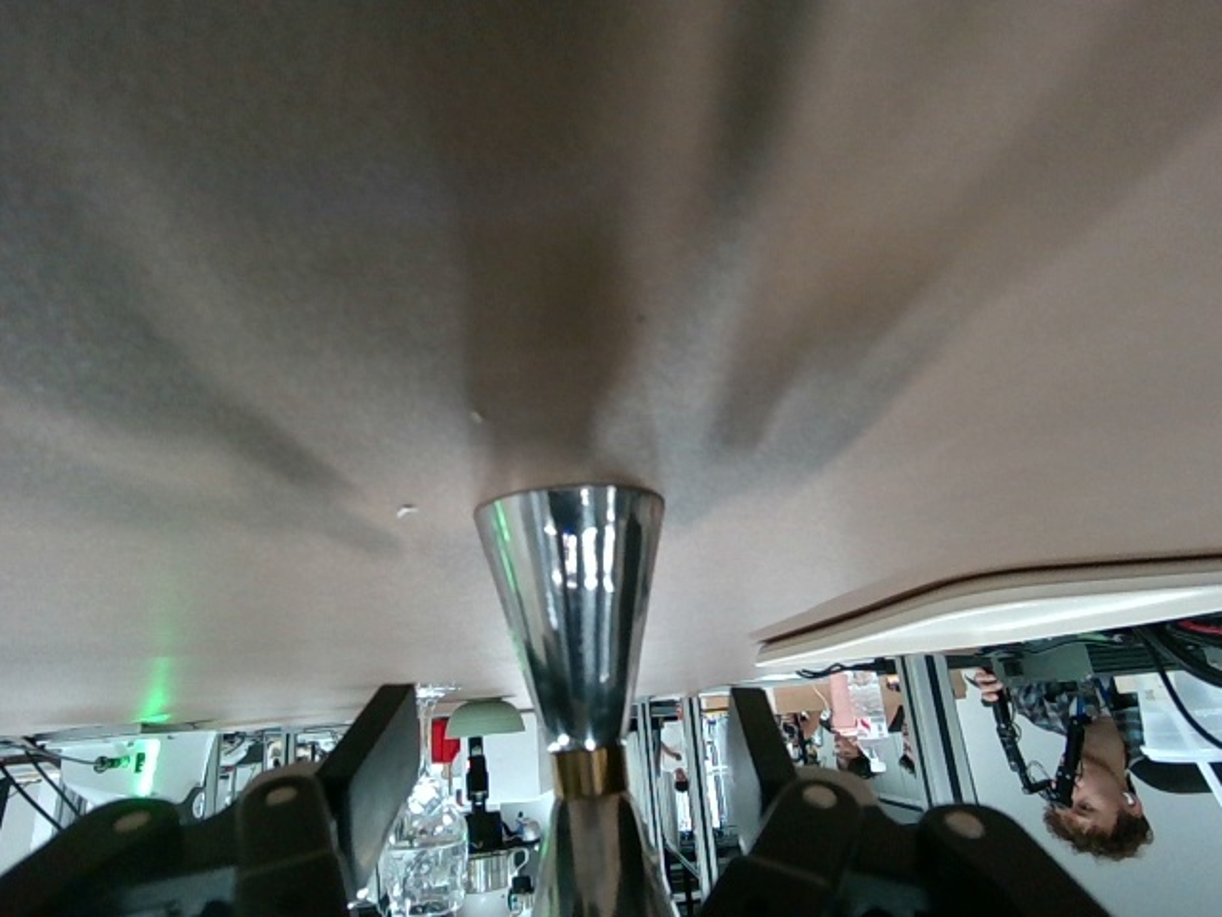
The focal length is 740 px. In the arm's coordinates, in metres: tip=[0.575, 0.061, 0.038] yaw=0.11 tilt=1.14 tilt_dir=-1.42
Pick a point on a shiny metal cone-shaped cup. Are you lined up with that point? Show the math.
Shiny metal cone-shaped cup: at (568, 595)
Going straight down, the gripper lands at: (553, 539)
Offset right in the picture ≈ 0.005 m
Offset up in the picture ≈ 0.034 m (as if seen from straight overhead; perspective puts the point's pixel below the landing spot)
Picture right, in the arm's axes = (cos(yaw), sin(yaw)) = (cos(0.11), sin(0.11)) = (0.994, 0.110)
Picture up, in the arm's axes = (-sin(yaw), cos(yaw)) = (-0.110, 0.994)
Move = offset right * picture right + offset up * picture up = 0.005 * (0.994, 0.110) + 0.034 * (-0.110, 0.994) = (0.001, 0.034) m
Target = tip + move = (0.575, 0.061) + (0.001, 0.034) = (0.576, 0.095) m
Length of the move = sqrt(0.001^2 + 0.034^2) = 0.034 m
Lined up (within 0.02 m)? 0.034 >= 0.02, so no
